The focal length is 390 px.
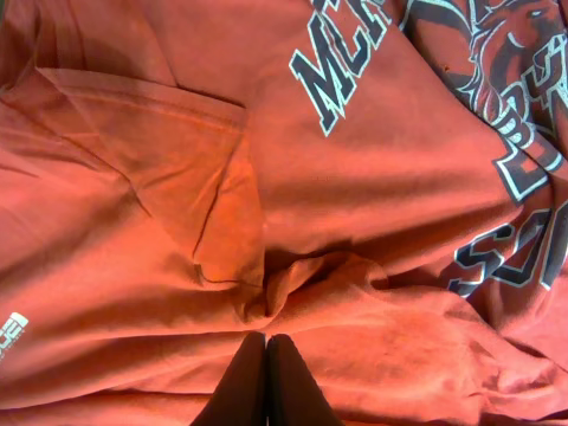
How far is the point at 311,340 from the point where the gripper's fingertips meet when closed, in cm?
18.2

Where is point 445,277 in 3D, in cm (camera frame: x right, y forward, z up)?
(9.8, 23.7, -3.9)

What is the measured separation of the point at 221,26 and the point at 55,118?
125mm

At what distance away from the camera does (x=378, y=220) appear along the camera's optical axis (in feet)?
0.764

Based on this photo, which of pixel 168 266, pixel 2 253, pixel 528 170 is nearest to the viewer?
pixel 528 170

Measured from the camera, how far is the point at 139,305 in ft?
0.913

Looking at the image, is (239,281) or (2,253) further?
(2,253)

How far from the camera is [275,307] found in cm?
23.6

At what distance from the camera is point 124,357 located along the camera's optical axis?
0.294m

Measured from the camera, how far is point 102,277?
28.2 cm

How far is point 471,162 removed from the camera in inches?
8.37

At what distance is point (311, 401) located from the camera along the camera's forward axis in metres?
0.061

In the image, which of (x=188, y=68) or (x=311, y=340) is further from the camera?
(x=311, y=340)

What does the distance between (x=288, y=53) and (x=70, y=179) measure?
0.170 meters

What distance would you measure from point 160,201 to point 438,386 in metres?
0.219

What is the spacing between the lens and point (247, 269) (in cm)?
24.6

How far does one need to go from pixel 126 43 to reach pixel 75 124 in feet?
0.205

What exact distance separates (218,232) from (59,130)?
124mm

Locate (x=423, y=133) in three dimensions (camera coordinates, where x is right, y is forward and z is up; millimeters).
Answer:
(75, 209, 43)

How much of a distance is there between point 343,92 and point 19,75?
204 mm

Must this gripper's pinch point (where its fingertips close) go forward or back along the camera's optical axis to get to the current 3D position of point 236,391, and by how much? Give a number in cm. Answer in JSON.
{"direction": "back", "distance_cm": 3.1}

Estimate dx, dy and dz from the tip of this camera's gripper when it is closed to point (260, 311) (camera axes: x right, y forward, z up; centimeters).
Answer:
(-1.0, 14.6, -2.8)

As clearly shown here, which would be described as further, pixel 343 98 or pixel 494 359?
pixel 494 359

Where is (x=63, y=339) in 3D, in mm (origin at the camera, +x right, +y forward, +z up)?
(-182, 307, -104)

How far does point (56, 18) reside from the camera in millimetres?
224

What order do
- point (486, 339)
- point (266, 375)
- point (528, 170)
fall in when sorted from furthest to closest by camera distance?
point (486, 339) > point (528, 170) > point (266, 375)

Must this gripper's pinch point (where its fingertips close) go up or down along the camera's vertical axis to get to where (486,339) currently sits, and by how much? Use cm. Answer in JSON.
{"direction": "down", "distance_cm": 4.1}
